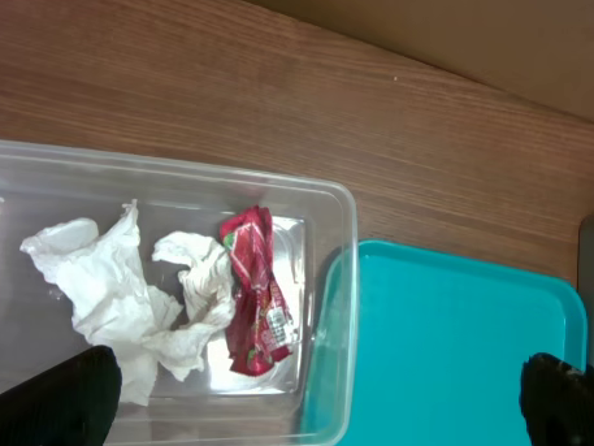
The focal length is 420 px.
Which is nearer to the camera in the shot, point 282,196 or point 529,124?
point 282,196

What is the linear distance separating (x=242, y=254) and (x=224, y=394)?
12.2cm

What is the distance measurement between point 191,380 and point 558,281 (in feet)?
1.293

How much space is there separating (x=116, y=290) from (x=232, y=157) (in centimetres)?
15.7

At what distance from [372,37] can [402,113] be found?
87 mm

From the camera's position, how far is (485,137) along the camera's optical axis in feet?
1.555

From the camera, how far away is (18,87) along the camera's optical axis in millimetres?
376

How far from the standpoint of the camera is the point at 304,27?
443mm

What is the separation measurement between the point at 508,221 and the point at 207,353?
0.351 metres

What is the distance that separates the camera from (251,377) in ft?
1.211

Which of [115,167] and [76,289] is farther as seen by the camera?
[76,289]

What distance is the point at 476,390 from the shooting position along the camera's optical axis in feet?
1.387

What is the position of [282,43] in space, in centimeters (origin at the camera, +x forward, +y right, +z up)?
(43.6, -1.4, 18.5)

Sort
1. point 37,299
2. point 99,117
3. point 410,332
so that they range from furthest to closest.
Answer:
point 410,332 > point 99,117 > point 37,299

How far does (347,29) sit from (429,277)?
275mm

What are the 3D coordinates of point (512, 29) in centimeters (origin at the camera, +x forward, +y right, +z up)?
(38.4, 20.5, 18.4)

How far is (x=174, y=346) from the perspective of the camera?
0.328 m

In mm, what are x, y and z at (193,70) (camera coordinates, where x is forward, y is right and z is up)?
(411, -99, 146)

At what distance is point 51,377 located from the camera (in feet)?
0.254

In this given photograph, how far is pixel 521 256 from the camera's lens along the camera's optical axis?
1.513ft

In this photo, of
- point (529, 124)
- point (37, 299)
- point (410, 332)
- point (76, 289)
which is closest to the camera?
point (76, 289)

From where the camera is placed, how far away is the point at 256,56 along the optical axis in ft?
1.403
